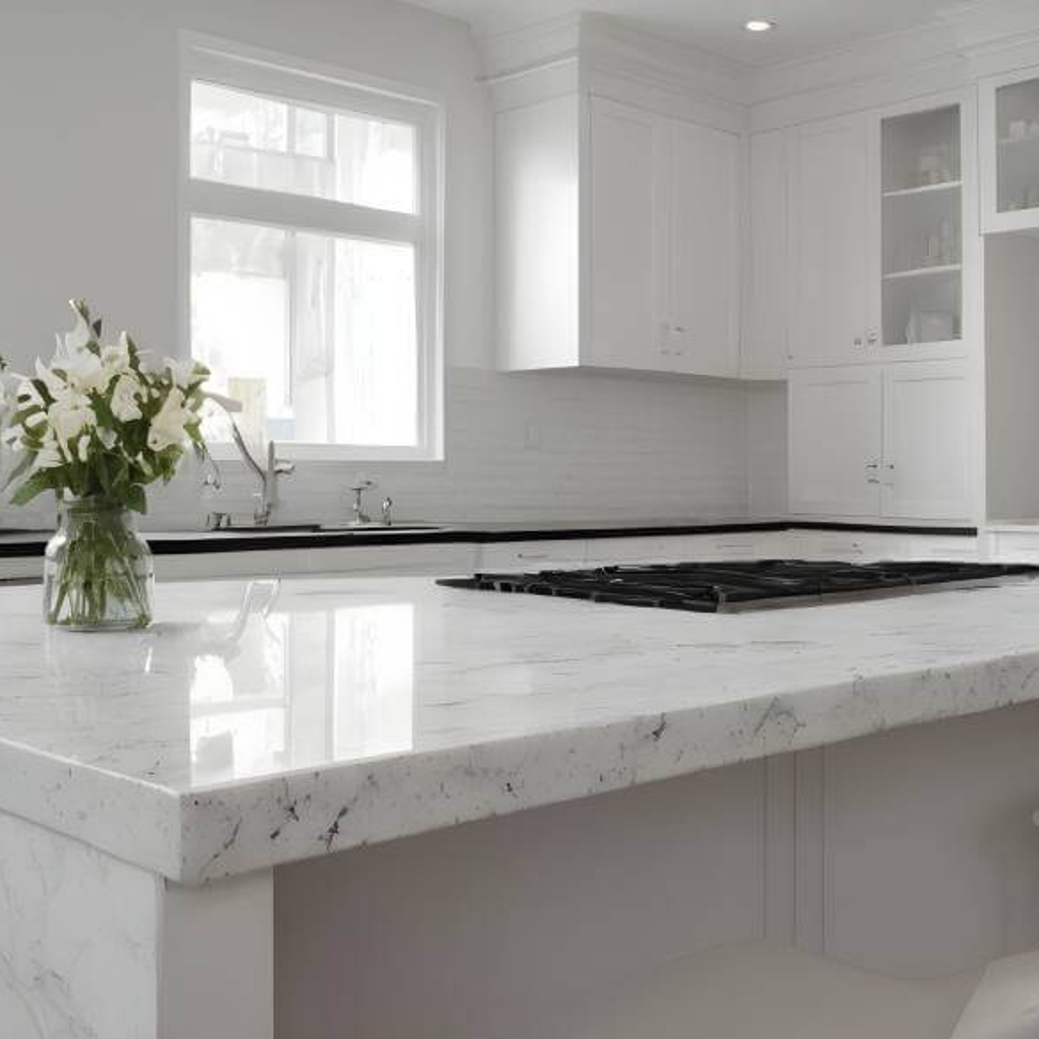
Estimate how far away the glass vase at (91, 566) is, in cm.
165.4
